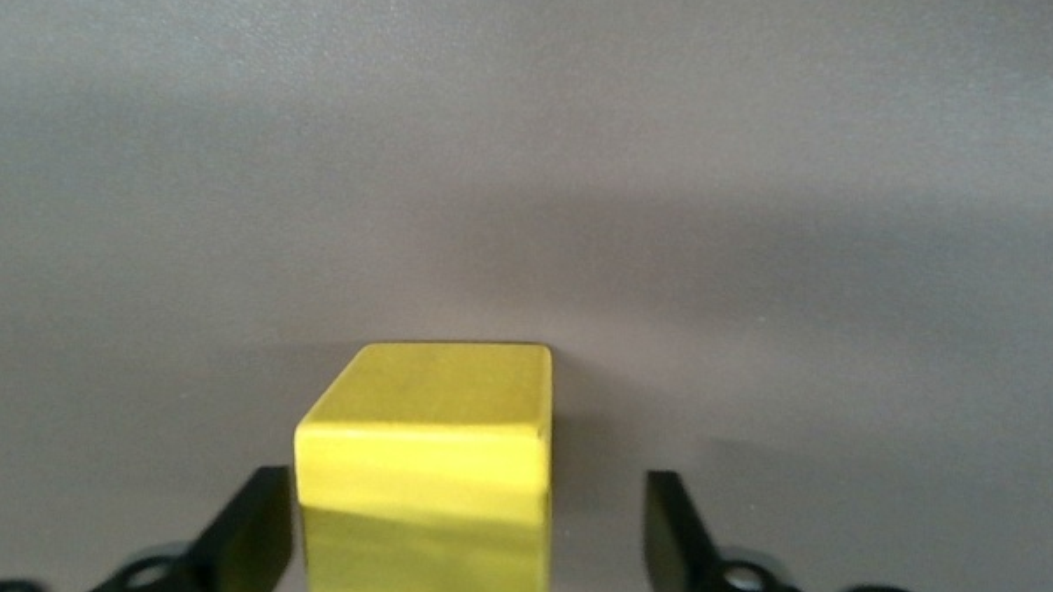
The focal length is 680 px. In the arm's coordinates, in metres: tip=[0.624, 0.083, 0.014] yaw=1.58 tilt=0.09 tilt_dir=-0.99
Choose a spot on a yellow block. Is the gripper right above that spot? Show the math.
Yellow block: at (423, 512)
Going straight down, the gripper lands at: (474, 494)
Offset right in the picture ≈ -0.006 m
Offset up in the picture ≈ 0.015 m, ignoring height (the point only appears below the landing spot because of the viewpoint)
Picture right, in the arm's axes = (cos(yaw), sin(yaw)) = (cos(1.58), sin(1.58)) = (-0.009, 1.000)
Picture up, in the arm's axes = (-sin(yaw), cos(yaw)) = (-1.000, -0.009)
Move = offset right × picture right + offset up × picture up = -0.006 × (-0.009, 1.000) + 0.015 × (-1.000, -0.009) = (-0.015, -0.006) m
Goal = tip + move = (0.624, 0.083) + (-0.015, -0.006) = (0.609, 0.077) m
Distance to move = √((-0.015)² + (-0.006)²) = 0.016 m
Lined up (within 0.02 m)? 0.016 < 0.02, so yes
